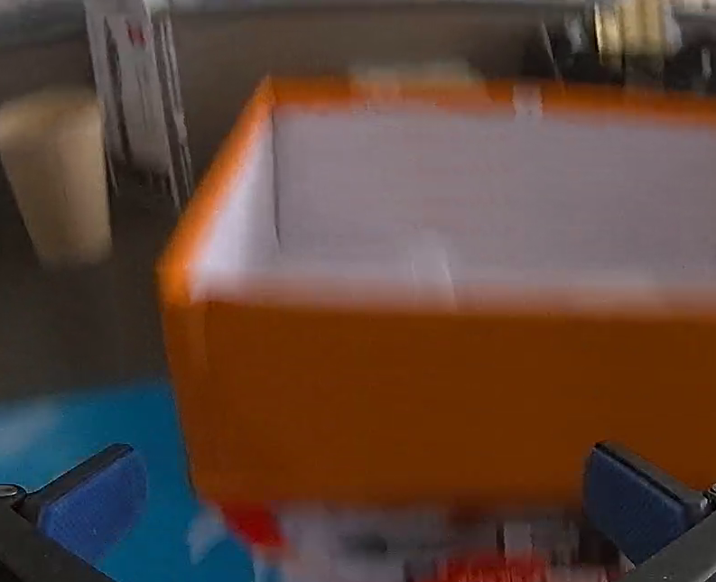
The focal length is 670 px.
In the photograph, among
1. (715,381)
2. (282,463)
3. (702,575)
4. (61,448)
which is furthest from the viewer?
(61,448)

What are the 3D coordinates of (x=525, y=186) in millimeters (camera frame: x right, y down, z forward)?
(95, -59, 371)

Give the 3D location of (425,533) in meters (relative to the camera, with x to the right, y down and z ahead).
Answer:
(0.024, 0.088, 0.232)

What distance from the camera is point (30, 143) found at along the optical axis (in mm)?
346

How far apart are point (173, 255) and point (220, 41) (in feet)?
0.988

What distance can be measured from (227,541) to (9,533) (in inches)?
6.70

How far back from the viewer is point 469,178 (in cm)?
37.1

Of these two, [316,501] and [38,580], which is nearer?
[38,580]

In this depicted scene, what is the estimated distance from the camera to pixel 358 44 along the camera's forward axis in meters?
0.477

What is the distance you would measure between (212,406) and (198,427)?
0.013 m

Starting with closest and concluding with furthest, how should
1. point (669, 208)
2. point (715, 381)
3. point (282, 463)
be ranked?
1. point (715, 381)
2. point (282, 463)
3. point (669, 208)

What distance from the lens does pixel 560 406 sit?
7.95 inches

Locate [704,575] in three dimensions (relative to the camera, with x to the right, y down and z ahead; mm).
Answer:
(42, 35, 69)

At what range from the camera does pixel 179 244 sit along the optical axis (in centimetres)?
21.9

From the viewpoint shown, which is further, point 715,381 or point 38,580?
point 715,381

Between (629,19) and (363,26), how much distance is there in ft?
0.712

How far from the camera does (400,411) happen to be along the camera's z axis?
0.684 feet

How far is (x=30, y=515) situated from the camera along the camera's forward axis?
9.2 cm

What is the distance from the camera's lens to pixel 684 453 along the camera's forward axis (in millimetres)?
212

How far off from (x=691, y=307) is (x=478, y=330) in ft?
0.215

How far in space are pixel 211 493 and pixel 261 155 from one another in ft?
0.564

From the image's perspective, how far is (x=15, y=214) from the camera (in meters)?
0.460

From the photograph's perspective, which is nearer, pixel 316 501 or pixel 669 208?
pixel 316 501
